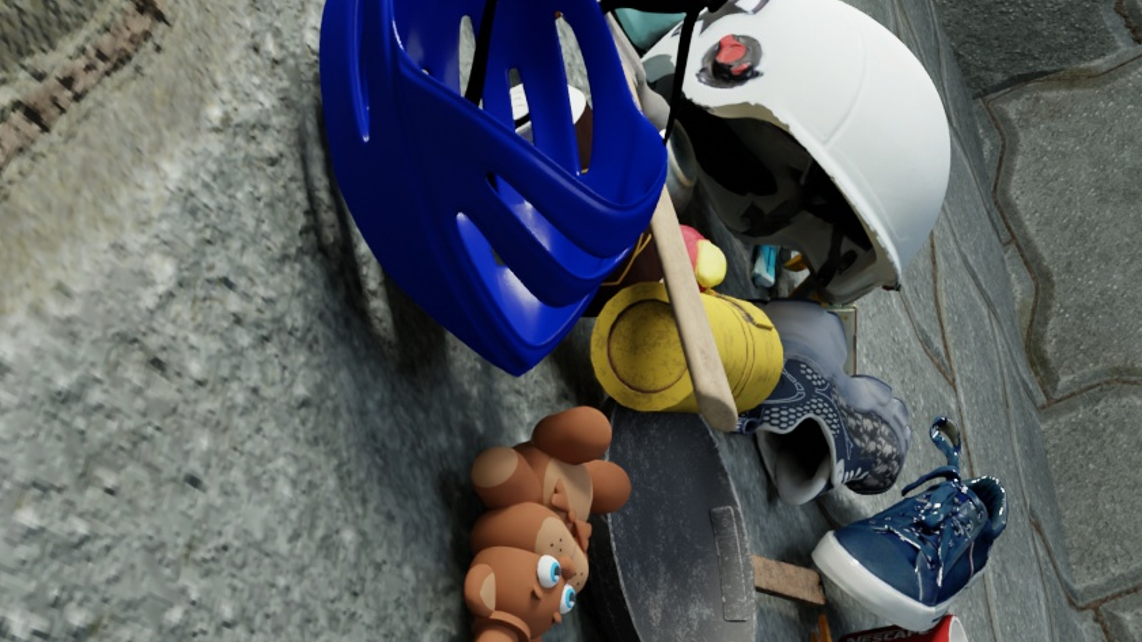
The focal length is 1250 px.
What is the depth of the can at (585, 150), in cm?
70.0
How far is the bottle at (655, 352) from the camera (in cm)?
73.4
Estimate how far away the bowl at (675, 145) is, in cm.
85.5
